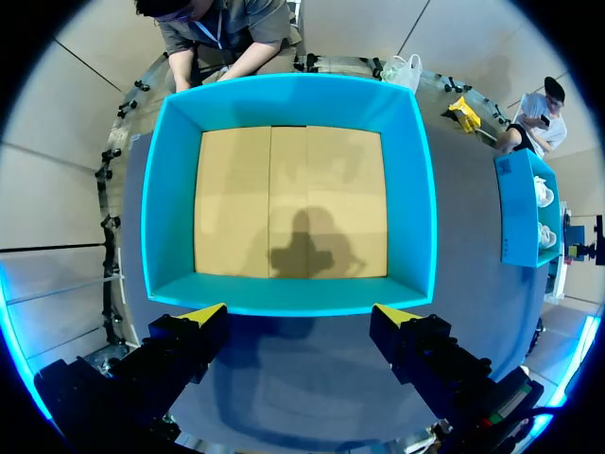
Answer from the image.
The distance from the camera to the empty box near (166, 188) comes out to 25 centimeters.
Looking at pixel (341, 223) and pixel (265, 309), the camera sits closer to pixel (265, 309).
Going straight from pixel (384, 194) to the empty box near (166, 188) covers 37 centimeters.
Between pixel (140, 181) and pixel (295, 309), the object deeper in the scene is pixel (140, 181).
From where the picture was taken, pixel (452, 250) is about 35 centimeters away.
